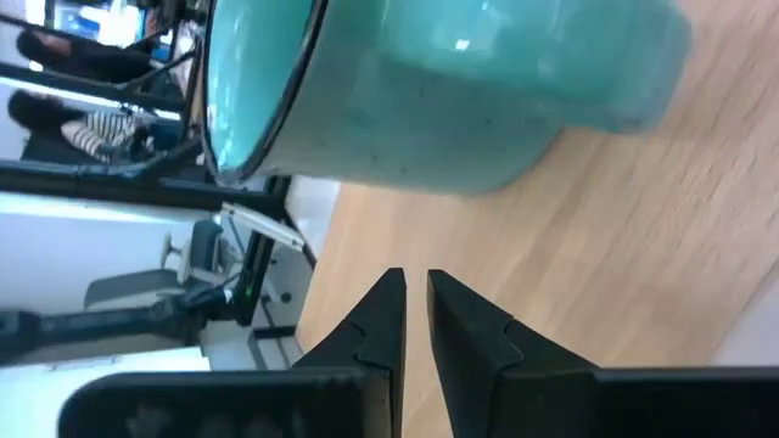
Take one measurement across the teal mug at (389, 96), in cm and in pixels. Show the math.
Actual span ≈ 14.4 cm
Edge pixels: (203, 96), (671, 96)
Span in pixels = 671 - 203 = 468 px
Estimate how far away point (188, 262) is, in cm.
261.1
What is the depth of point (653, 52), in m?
0.096
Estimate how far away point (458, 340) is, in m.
0.079
